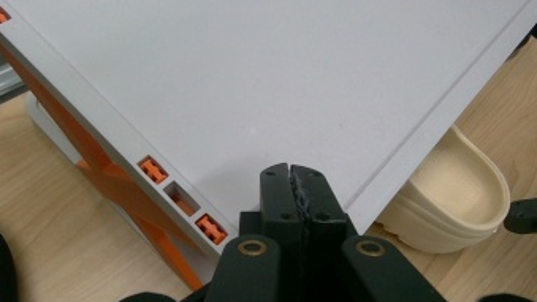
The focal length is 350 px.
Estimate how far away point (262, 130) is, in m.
0.12
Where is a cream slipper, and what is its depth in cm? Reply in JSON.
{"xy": [444, 212], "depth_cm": 24.2}
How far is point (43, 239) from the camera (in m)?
0.26
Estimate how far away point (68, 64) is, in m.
0.12
